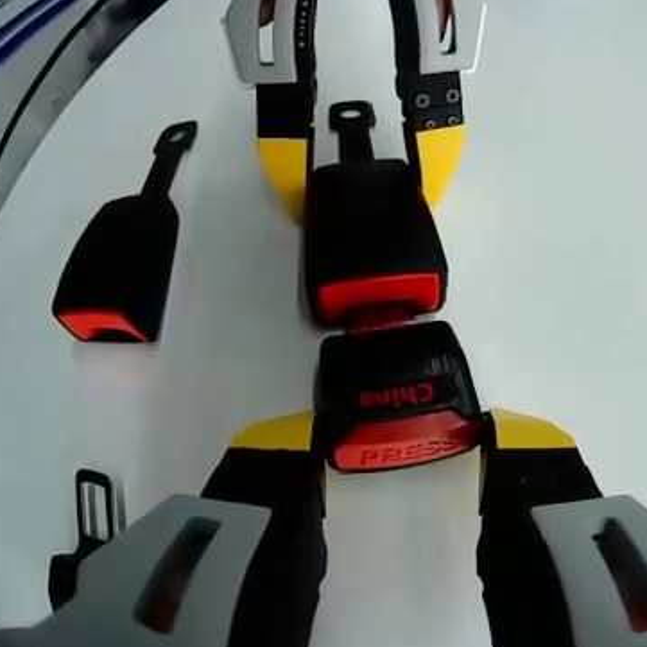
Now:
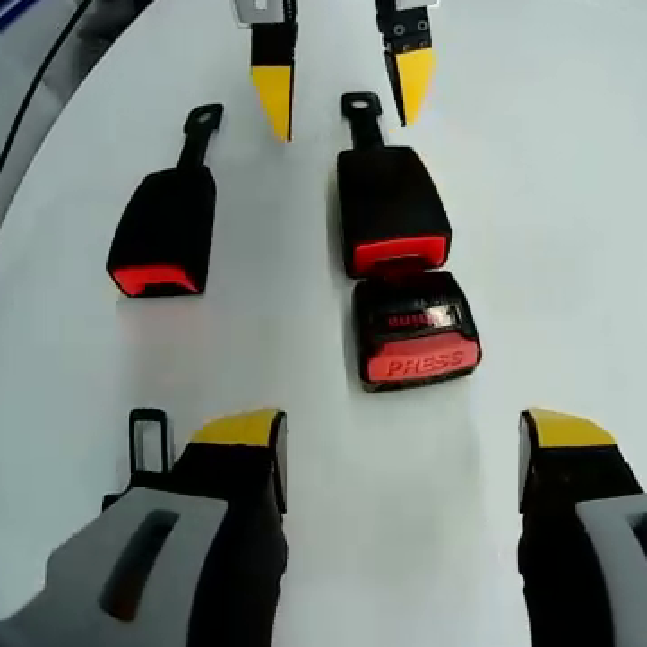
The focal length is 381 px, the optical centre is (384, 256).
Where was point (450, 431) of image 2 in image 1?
[445, 521]
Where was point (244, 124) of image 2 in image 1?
[222, 147]
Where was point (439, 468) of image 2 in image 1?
[429, 565]
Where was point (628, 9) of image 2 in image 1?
[644, 11]
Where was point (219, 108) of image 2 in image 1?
[193, 126]
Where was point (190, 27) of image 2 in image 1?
[181, 45]
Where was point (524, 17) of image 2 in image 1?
[537, 19]
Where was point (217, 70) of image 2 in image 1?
[201, 88]
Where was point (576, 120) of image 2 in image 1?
[601, 127]
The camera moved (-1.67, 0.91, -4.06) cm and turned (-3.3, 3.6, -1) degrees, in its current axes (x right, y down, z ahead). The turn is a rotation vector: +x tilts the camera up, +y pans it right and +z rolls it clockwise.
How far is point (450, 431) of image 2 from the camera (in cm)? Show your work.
In image 1: (445, 521)
Lens distortion: too large to triangulate
Depth ≈ 15.6 cm
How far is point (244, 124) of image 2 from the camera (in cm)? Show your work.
In image 1: (222, 147)
Lens distortion: too large to triangulate
Depth ≈ 25.4 cm
